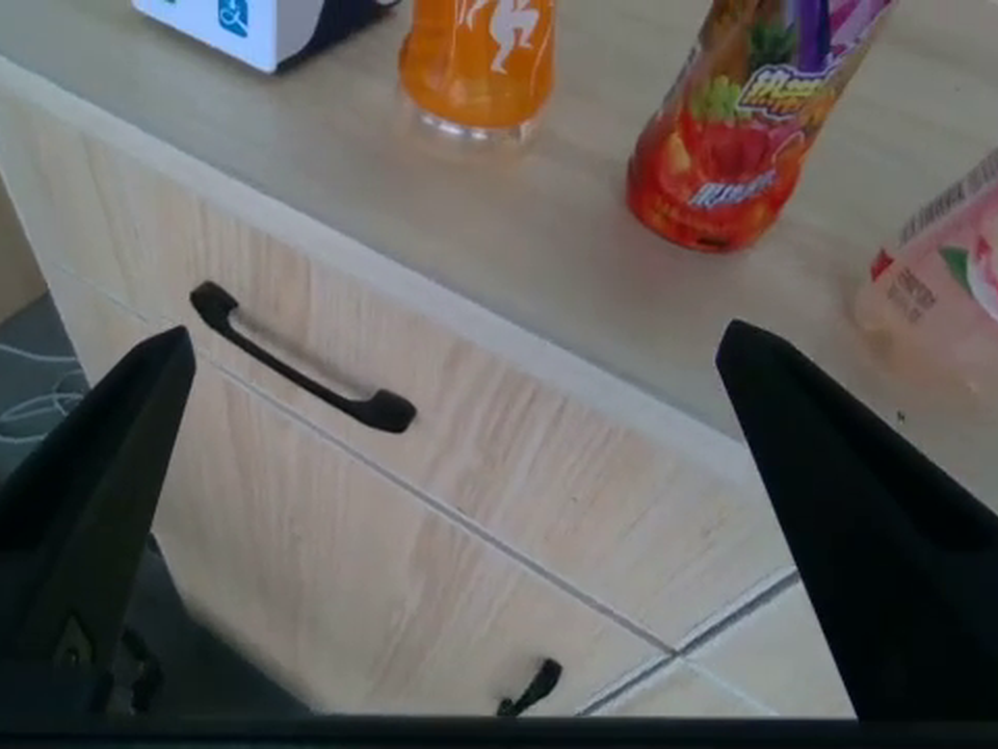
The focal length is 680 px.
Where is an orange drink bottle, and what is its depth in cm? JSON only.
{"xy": [477, 55], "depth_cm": 26.5}
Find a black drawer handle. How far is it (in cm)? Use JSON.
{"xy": [383, 412], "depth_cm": 31.2}
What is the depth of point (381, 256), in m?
0.26
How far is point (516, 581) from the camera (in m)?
0.38
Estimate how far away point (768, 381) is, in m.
0.10
